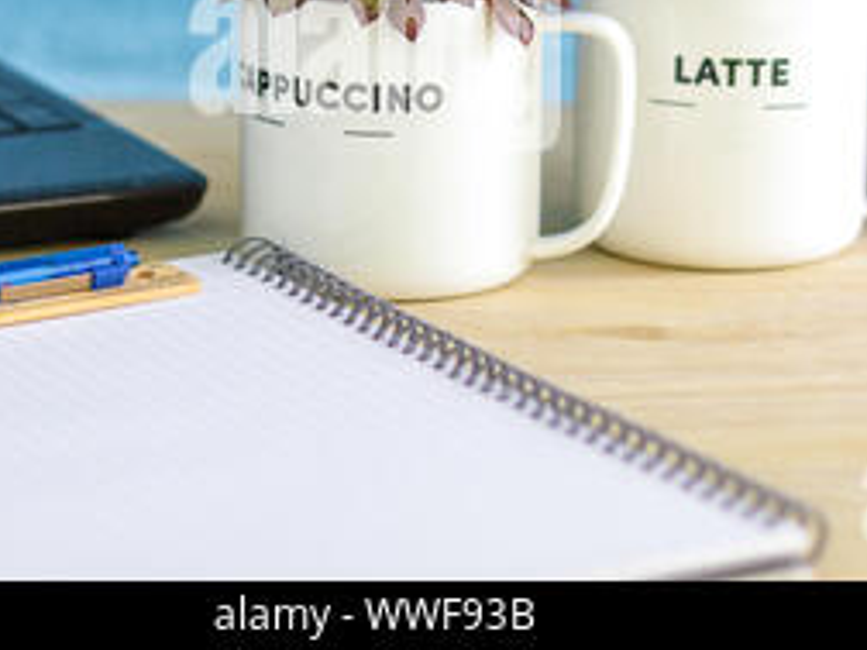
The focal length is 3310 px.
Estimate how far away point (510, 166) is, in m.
1.021
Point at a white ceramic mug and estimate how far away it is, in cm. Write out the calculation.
Pixel: (411, 142)
Opposite edges: (242, 125), (624, 166)
Apparent size = sqrt((624 - 242)^2 + (166 - 125)^2) = 384 px
Actual size: about 11.7 cm
Distance = focal length * actual size / apparent size = 3310 * 11.7 / 384 = 100.9 cm
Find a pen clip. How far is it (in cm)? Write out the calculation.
Pixel: (67, 283)
Opposite edges: (1, 297), (129, 269)
Apparent size = sqrt((129 - 1)^2 + (297 - 269)^2) = 131 px
Actual size: about 3.9 cm
Distance = focal length * actual size / apparent size = 3310 * 3.9 / 131 = 98.5 cm
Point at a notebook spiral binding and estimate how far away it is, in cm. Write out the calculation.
Pixel: (521, 390)
Opposite edges: (232, 252), (823, 534)
Apparent size = sqrt((823 - 232)^2 + (534 - 252)^2) = 655 px
Actual size: about 17.9 cm
Distance = focal length * actual size / apparent size = 3310 * 17.9 / 655 = 90.5 cm
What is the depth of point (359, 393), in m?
0.898
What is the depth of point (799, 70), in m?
1.038
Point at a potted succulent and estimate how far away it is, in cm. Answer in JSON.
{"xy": [404, 18], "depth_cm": 98.6}
